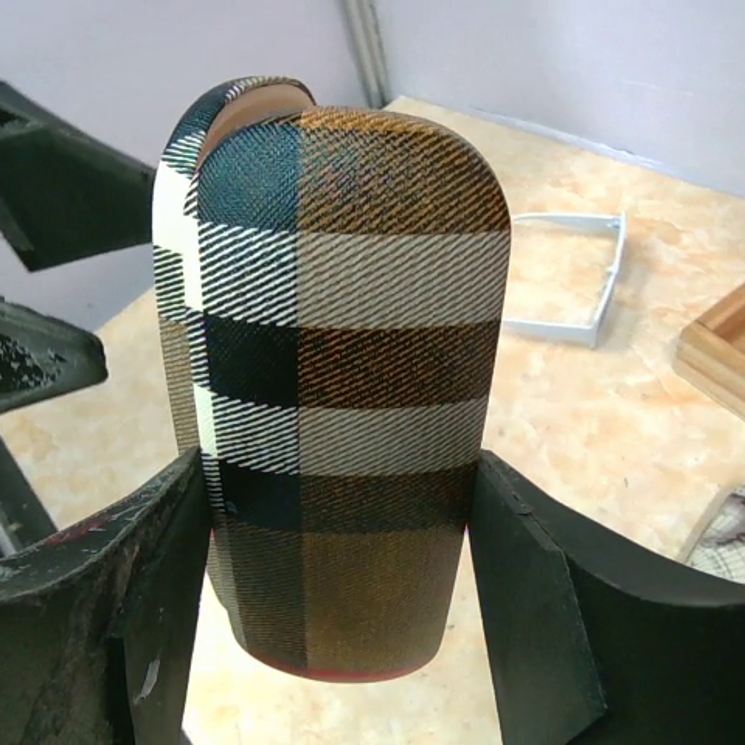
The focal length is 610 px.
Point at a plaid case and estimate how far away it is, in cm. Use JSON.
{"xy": [331, 249], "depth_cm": 10.3}
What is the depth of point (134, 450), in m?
0.611
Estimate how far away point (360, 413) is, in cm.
11.5
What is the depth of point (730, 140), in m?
0.591
